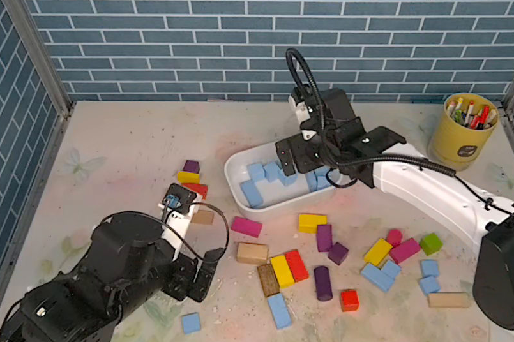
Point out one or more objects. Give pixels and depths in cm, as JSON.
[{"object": "magenta rectangular block", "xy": [249, 227], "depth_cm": 100.1}, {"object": "small purple cube", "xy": [338, 252], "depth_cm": 94.9}, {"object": "yellow pen cup", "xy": [467, 121], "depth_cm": 107.4}, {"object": "yellow block near tub", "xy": [307, 224], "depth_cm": 98.6}, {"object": "blue long block", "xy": [278, 305], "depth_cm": 88.5}, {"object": "purple cylinder block", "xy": [322, 277], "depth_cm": 91.5}]
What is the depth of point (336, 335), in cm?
86.1
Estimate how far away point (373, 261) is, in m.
0.943
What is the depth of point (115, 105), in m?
1.225
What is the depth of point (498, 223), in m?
0.518
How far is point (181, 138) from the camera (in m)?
1.165
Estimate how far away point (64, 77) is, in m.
1.210
